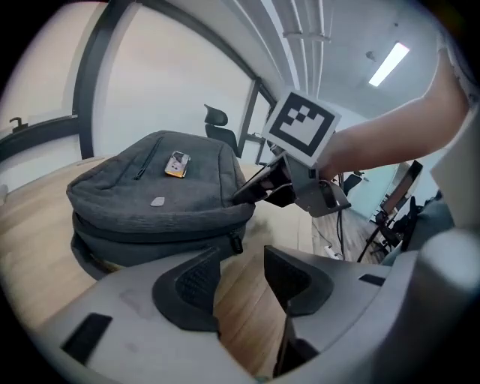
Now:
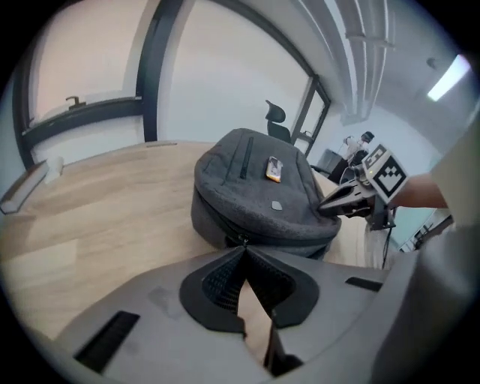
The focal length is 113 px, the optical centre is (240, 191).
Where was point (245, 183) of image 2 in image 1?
[137, 184]
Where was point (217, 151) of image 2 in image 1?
[117, 157]
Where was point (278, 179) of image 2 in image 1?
[180, 174]
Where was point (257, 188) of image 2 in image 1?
[148, 187]
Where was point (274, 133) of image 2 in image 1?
[214, 135]
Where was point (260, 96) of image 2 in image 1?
[201, 102]
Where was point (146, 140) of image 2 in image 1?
[83, 158]
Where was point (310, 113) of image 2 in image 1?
[255, 114]
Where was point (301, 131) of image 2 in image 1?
[249, 133]
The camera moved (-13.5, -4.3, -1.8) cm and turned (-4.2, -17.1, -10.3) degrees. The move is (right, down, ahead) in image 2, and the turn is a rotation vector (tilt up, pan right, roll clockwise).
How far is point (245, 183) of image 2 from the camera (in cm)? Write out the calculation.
In image 1: (137, 184)
Lens distortion: too large to triangulate
Depth by eye ≈ 22.5 cm
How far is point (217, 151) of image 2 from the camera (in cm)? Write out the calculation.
In image 1: (117, 157)
Lens distortion: too large to triangulate
Depth by eye ≈ 24.8 cm
